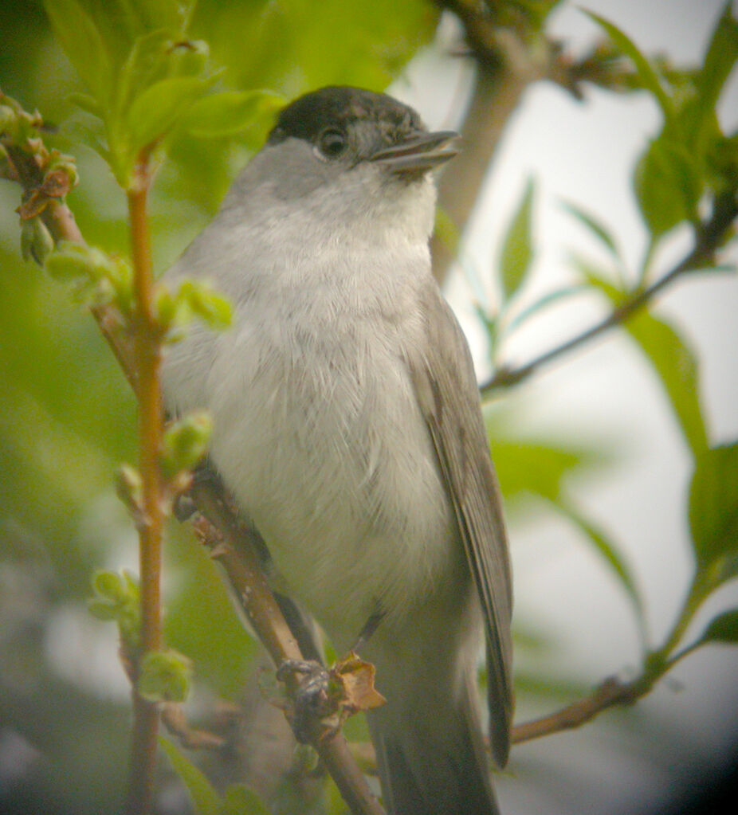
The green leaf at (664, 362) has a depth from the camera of 196 mm.
